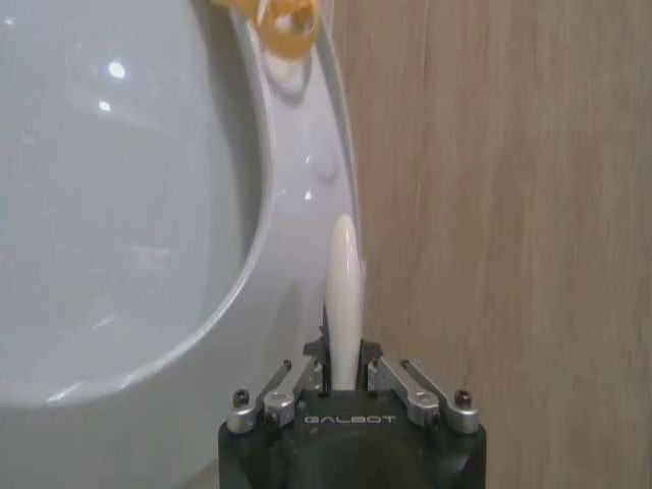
Find the distance between the handle at [343, 295] and the camera.

Depth: 17 cm.

Compute the depth of the spot at pixel [563, 163] in camera coordinates.

It's about 39 cm away.

Is the spot at pixel [265, 328] less than 50 cm away from where the picture was taken? (yes/no)

yes

Can you tell if the spot at pixel [520, 304] is closer to the camera than the spot at pixel [130, 116]? (yes/no)

no

